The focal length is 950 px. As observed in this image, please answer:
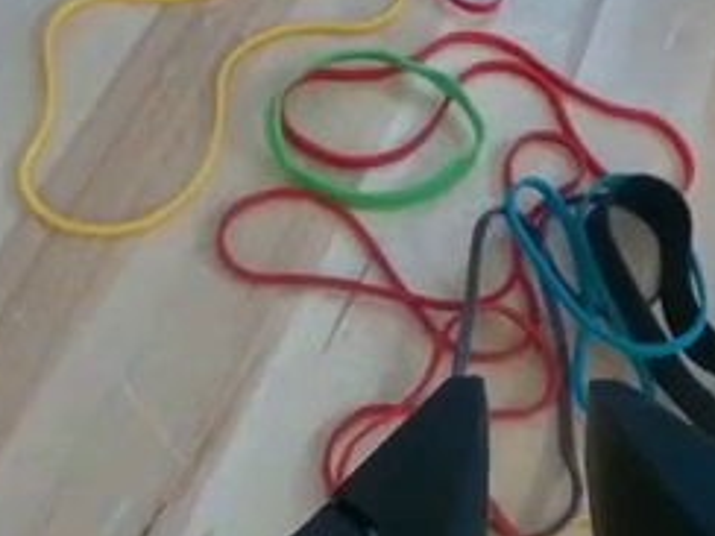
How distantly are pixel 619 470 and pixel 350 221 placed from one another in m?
0.18

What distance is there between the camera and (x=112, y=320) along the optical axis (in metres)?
0.24

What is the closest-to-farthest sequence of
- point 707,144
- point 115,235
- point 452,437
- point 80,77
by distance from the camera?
point 452,437 < point 115,235 < point 80,77 < point 707,144

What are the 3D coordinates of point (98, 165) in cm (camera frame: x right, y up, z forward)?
(-6.7, 2.7, 26.0)

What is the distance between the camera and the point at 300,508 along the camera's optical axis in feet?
0.74

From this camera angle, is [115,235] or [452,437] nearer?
[452,437]

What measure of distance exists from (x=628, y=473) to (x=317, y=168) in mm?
193

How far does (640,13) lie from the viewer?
1.062 ft

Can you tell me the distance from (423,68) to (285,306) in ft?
0.30

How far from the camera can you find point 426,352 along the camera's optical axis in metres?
0.25

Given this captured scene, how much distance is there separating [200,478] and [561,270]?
4.41 inches

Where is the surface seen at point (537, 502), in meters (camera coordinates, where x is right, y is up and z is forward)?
(0.045, -0.058, 0.234)

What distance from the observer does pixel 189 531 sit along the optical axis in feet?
0.72

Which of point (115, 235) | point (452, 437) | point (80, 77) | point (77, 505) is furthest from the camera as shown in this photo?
point (80, 77)

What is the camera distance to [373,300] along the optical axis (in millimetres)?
254

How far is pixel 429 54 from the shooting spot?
0.30 meters

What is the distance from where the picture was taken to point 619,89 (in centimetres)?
30.5

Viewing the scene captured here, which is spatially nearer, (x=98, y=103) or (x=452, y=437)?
(x=452, y=437)

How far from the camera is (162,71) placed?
278mm

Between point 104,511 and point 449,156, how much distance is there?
5.31 inches

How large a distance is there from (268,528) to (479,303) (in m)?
0.08

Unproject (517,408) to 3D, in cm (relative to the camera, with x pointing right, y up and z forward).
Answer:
(4.2, -3.6, 24.4)

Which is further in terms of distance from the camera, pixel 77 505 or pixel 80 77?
pixel 80 77
